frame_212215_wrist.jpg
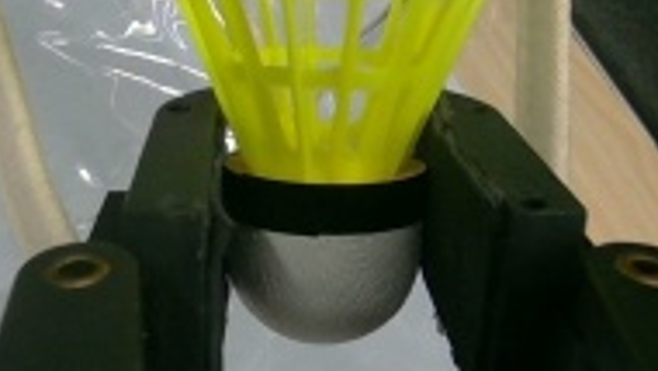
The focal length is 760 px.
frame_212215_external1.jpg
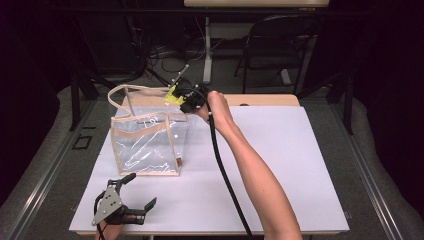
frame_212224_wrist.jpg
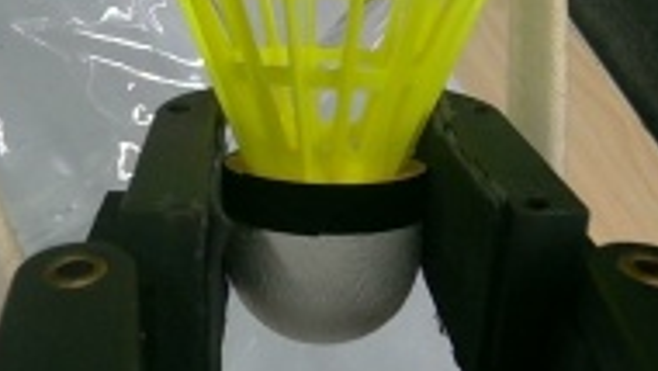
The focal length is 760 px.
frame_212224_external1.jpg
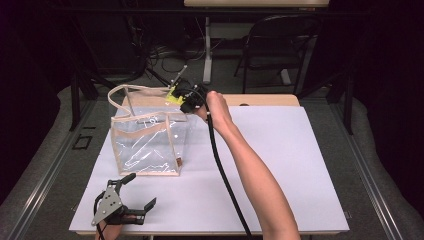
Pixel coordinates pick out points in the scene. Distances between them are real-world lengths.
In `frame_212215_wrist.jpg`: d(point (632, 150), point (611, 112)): 23 mm
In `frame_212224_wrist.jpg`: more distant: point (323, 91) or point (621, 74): Point (621, 74)
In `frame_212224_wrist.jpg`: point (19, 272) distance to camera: 68 mm
